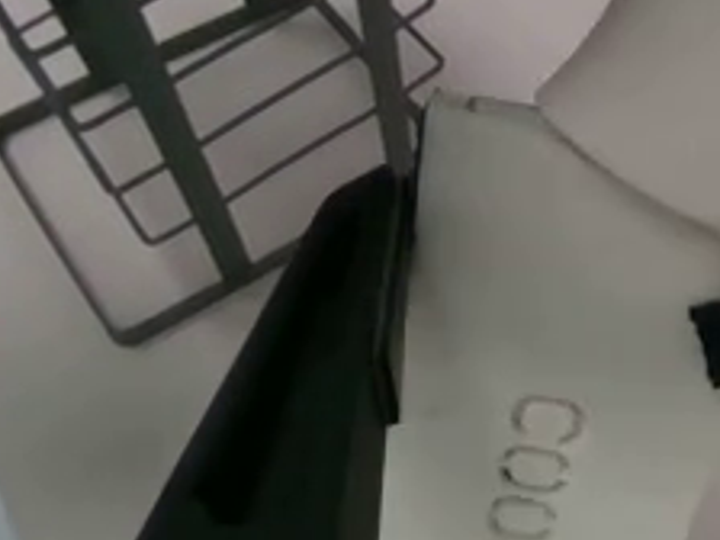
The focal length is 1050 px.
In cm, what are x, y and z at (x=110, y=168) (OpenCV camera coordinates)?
(-9.5, -4.0, 42.5)

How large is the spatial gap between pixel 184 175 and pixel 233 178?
0.064 m

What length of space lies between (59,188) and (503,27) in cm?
19.0

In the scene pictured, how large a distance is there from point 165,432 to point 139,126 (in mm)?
126

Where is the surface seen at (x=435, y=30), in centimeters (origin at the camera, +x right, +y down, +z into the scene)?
(3.2, -10.1, 44.3)

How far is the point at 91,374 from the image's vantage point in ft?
1.291

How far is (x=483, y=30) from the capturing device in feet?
1.450

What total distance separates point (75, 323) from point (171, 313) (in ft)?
0.117

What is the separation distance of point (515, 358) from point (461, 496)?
0.021 metres

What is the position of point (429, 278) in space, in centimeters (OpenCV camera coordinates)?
(0.8, 0.1, 11.6)

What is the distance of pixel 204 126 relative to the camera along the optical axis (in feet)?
1.409

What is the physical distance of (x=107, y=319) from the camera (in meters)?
0.398

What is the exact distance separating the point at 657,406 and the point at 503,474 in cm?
2.1

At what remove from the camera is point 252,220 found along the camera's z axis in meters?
0.409

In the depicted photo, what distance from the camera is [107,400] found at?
0.388 m

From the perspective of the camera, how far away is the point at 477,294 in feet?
0.379

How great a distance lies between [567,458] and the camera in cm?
12.2

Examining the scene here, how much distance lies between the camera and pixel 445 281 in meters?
0.116
